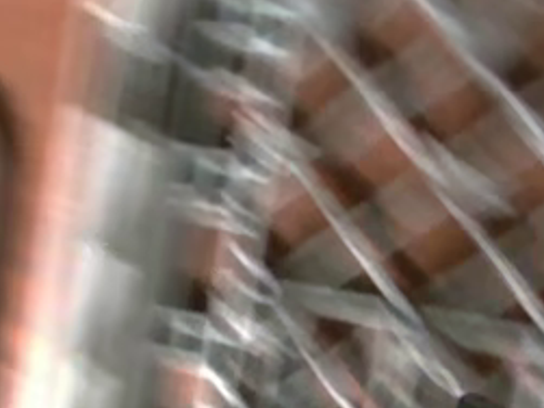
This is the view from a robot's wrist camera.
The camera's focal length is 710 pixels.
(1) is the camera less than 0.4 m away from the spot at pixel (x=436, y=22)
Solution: yep
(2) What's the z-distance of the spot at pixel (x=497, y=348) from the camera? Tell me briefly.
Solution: The depth of the spot at pixel (x=497, y=348) is 0.27 m.
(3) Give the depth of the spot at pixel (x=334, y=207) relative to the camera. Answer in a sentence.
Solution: The camera's distance to the spot at pixel (x=334, y=207) comes out to 0.29 m.
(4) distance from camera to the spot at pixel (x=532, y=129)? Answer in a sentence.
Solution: The spot at pixel (x=532, y=129) lies at roughly 0.28 m from the camera.
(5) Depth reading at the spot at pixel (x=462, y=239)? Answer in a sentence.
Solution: The distance between the lens and the spot at pixel (x=462, y=239) is 0.28 m.
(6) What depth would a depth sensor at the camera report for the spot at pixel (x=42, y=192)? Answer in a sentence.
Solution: In this image, the depth of the spot at pixel (x=42, y=192) is roughly 0.31 m.
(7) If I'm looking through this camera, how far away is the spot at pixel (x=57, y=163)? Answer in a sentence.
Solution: The distance between the lens and the spot at pixel (x=57, y=163) is 0.31 m.
